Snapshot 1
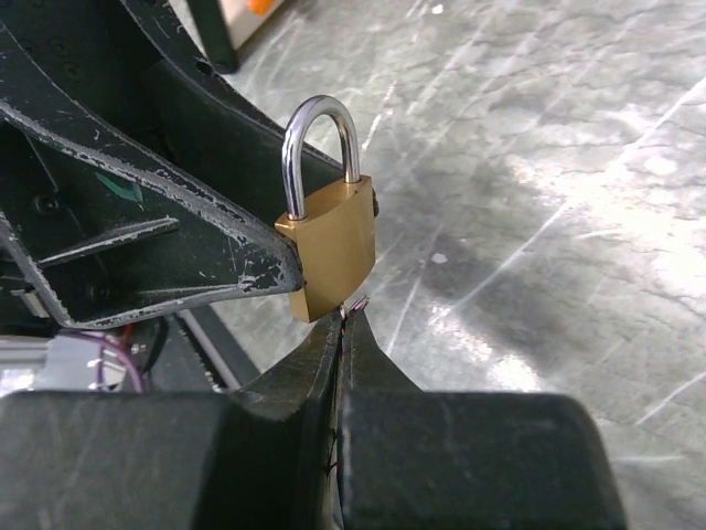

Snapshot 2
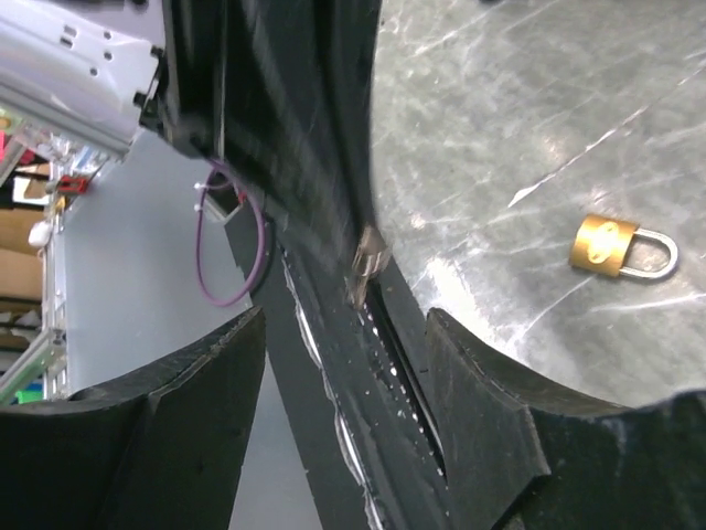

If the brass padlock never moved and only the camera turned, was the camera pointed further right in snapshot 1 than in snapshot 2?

yes

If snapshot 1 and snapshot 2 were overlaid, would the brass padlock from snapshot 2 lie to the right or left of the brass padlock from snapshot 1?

right

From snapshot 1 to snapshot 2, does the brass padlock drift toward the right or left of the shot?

right

